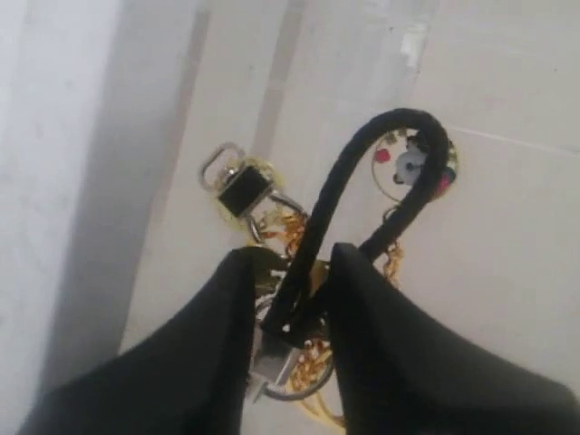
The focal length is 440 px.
farther of the surface at x=53, y=204 and the surface at x=454, y=329 = the surface at x=454, y=329
the surface at x=534, y=346 observed depth = 25.9 centimeters
Euclidean distance the surface at x=454, y=329 to the surface at x=554, y=14 = 19.4 centimeters
sensor-to-surface at x=556, y=156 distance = 25.8 centimeters
